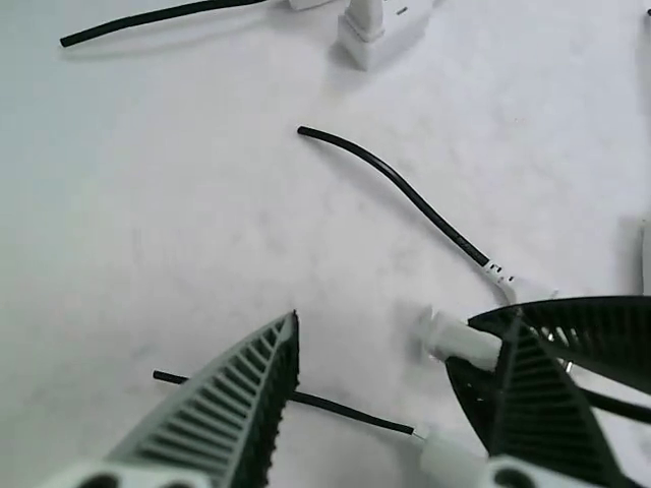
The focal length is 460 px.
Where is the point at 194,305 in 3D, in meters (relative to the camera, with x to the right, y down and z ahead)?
(-0.058, 0.032, 0.224)

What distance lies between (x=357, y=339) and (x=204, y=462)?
14.4 cm

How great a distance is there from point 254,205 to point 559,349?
0.15m

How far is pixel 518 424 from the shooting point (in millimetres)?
87

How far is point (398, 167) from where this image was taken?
228 mm

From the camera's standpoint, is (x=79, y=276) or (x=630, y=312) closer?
(x=630, y=312)

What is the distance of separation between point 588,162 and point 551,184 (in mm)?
21

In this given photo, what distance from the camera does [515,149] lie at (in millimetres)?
228

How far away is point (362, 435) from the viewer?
0.21 meters

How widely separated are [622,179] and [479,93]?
0.262 ft

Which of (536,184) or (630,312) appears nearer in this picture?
(630,312)

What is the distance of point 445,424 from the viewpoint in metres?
0.21

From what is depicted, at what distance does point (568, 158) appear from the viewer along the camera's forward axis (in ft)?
0.74

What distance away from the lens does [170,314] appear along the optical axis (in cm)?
22.4

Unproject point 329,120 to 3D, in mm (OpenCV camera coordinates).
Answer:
(7, -59, 232)

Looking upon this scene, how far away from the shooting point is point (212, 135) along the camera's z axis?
233mm

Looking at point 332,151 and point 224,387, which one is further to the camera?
point 332,151
